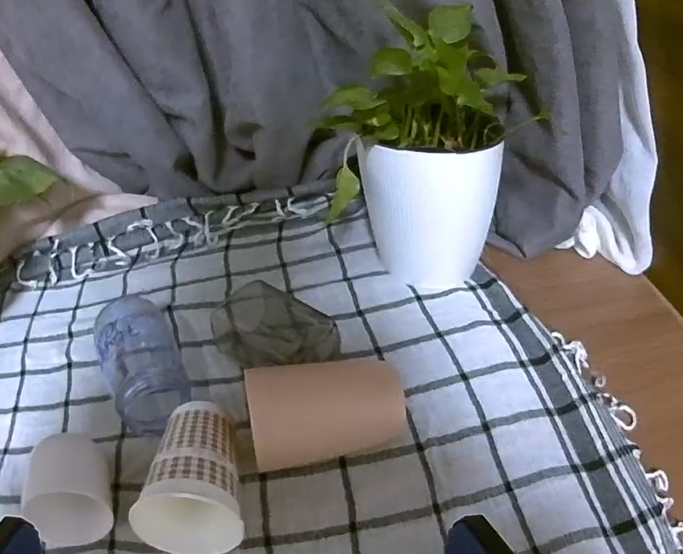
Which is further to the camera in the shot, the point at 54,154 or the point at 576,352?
the point at 54,154

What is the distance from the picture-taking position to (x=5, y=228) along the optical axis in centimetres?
52.3

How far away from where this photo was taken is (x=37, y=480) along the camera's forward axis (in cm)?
26.1

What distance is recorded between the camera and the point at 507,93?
0.492 metres

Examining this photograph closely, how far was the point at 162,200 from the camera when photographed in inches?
24.51

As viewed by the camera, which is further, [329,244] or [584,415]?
[329,244]

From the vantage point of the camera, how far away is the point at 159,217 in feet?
1.925

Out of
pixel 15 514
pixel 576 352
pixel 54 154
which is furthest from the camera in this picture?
pixel 54 154

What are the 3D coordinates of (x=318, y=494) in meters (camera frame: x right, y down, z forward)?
(-0.013, 0.151, 0.322)

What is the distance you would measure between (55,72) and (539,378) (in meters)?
0.569

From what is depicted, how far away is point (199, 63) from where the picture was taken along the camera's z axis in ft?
1.626

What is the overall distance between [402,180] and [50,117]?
447mm

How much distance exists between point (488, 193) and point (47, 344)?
0.480 metres

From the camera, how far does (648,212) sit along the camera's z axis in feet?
1.598

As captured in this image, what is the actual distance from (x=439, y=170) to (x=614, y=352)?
0.239m

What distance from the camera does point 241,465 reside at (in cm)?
34.2

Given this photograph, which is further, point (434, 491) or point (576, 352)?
point (576, 352)

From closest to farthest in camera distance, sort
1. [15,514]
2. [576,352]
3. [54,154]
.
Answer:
[15,514] < [576,352] < [54,154]

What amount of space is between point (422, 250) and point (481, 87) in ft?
0.557

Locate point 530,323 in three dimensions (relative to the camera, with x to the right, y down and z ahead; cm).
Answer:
(18.0, 3.6, 44.5)

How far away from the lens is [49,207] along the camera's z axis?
1.789 feet

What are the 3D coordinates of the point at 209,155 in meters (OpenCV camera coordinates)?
(-0.151, -0.149, 0.566)

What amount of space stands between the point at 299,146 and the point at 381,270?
16.9cm
